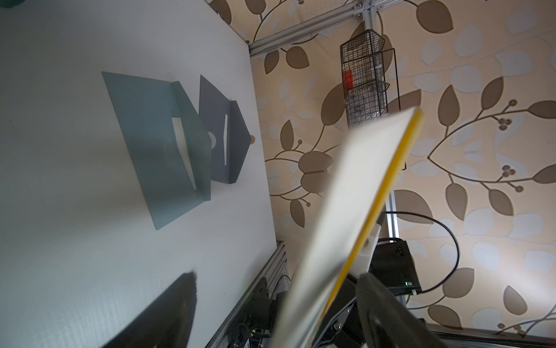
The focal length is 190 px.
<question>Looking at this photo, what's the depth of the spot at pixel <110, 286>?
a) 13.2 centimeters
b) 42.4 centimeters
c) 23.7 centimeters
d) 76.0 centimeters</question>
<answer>c</answer>
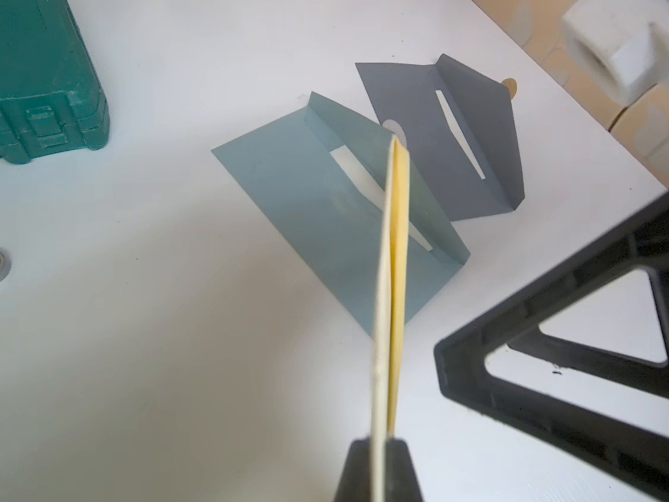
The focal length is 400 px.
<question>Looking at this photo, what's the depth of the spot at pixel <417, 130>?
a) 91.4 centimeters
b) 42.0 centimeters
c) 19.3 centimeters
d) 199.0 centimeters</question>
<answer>b</answer>
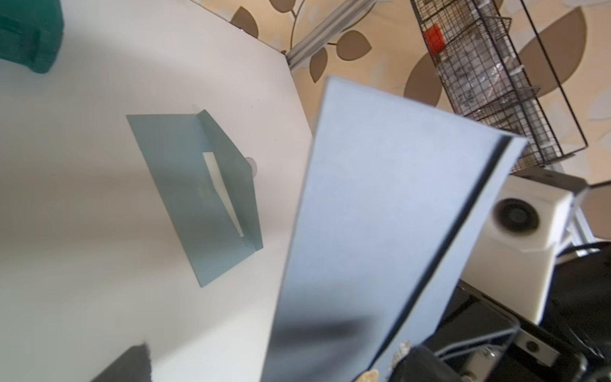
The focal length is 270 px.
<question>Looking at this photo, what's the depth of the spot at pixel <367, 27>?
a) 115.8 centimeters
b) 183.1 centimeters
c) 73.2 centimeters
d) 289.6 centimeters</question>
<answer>c</answer>
